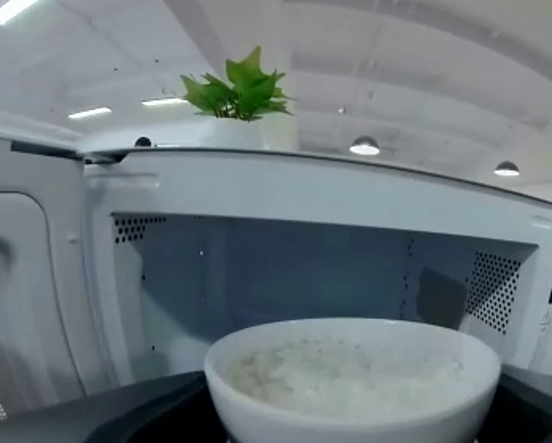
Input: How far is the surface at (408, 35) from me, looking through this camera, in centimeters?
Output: Its depth is about 264.7 cm.
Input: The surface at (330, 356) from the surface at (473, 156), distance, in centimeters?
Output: Around 685.2 cm.
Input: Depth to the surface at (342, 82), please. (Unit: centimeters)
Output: Approximately 396.3 cm.
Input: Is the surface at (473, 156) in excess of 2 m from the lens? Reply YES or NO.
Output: YES
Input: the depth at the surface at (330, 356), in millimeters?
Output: Looks like 90 mm.
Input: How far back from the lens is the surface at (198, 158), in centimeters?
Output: Depth: 12.7 cm.
